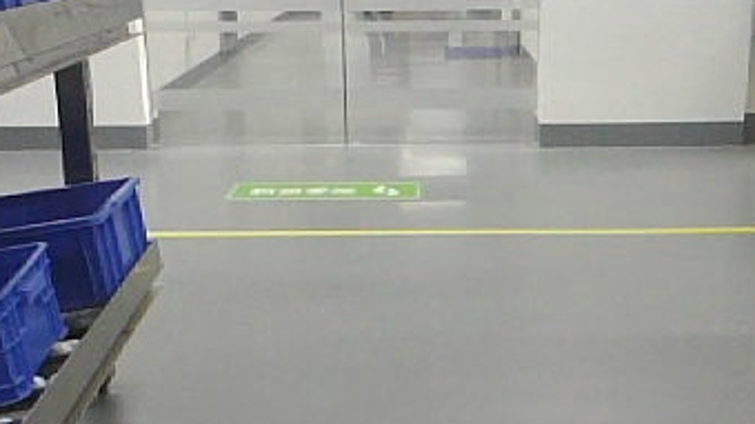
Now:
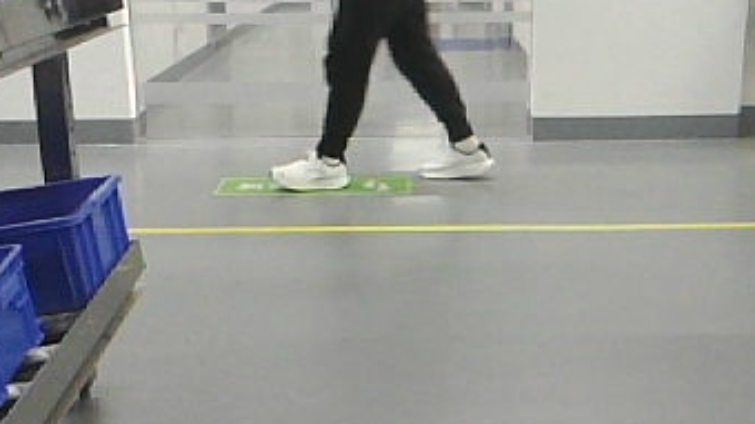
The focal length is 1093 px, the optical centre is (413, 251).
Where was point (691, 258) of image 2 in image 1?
[696, 262]
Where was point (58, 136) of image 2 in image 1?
[80, 140]
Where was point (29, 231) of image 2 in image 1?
[52, 231]
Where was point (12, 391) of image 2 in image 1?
[38, 382]
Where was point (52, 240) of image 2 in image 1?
[74, 240]
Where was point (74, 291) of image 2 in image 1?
[96, 289]
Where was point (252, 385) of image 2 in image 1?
[265, 382]
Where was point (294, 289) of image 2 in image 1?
[305, 291]
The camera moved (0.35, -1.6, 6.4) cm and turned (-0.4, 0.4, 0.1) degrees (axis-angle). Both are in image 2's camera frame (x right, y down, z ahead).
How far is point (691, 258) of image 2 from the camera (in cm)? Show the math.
Same point in image 1: (696, 262)
Lens distortion: small
Corrected for the turn = (696, 262) rotated by (0.4, -0.4, -0.1) degrees = (688, 254)
Shift in y = 254 - 258 = -4 px, too small to triangulate
Depth ≈ 326.7 cm
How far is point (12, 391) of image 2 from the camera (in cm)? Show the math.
Same point in image 1: (38, 382)
Lens distortion: small
Corrected for the turn = (38, 382) rotated by (0.4, -0.4, -0.1) degrees = (30, 375)
Shift in x = 30 - 12 = 18 px
Pixels from centre = 30 - 413 = -383 px
Depth = (focal length · move right - pixels from centre · move ahead) / shift = (1093 · 0.35 - (-383) · 6.4) / 18 = (382.55 - (-2451.2)) / 18 = 2833.75 / 18 = 157.4 cm
